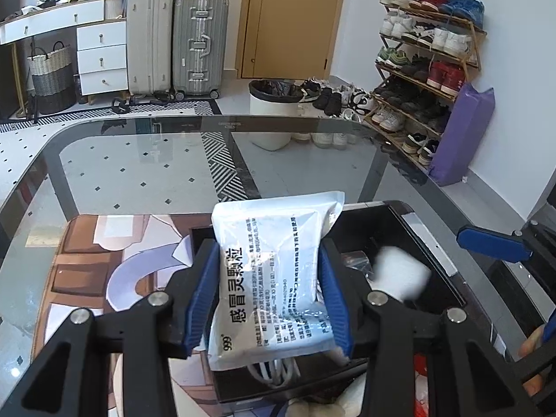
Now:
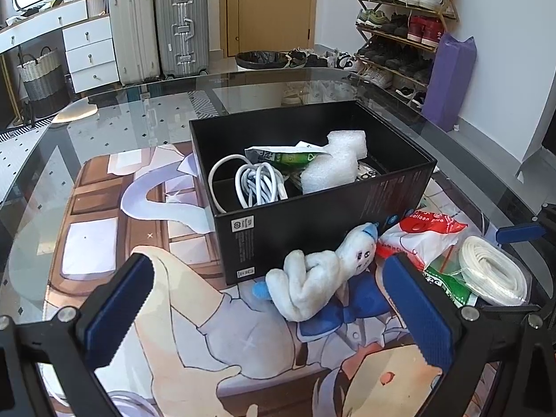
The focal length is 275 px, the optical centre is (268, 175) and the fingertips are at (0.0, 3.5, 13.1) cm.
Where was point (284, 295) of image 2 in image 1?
out of view
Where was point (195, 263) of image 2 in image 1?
[189, 385]
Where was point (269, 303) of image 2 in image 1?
out of view
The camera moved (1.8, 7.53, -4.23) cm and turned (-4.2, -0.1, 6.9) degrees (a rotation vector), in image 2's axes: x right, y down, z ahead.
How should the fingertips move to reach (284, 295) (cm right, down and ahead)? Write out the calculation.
Match in image 1: out of view, so can't triangulate
Estimated depth ≈ 15.2 cm
Right of the camera ≈ 0.9 cm
Down from the camera ≈ 7.1 cm
From the fingertips = (right, down, depth) − fingertips = (0.9, 7.1, 15.2) − (0.0, 3.5, 13.1) = (0.9, 3.6, 2.1) cm
If I closed now, would that point be between the fingertips? no
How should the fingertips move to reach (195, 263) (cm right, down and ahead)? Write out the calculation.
Match in image 1: (189, 385)
Lens distortion: too large to triangulate
Estimated depth ≈ 19.9 cm
Right of the camera ≈ -5.7 cm
Down from the camera ≈ 6.8 cm
From the fingertips = (right, down, depth) − fingertips = (-5.7, 6.8, 19.9) − (0.0, 3.5, 13.1) = (-5.7, 3.3, 6.8) cm
If I closed now, would that point be between the fingertips? no
